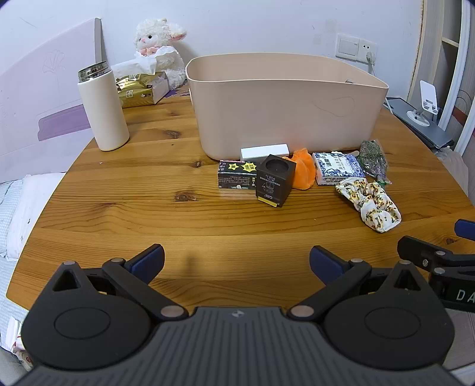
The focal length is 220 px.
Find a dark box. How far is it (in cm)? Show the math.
Pixel: (276, 172)
Edge pixels: (269, 204), (278, 157)
Size in pixels = sqrt((278 - 269)**2 + (204 - 157)**2) = 48 px
Physical size ~ 5.4 cm
Depth = focal length * physical size / size in pixels = 220 * 5.4 / 48 = 24.8 cm
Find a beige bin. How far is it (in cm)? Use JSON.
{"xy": [258, 98], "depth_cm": 23.2}
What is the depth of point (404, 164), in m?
0.309
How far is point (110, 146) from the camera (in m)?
0.345
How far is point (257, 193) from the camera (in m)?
0.250
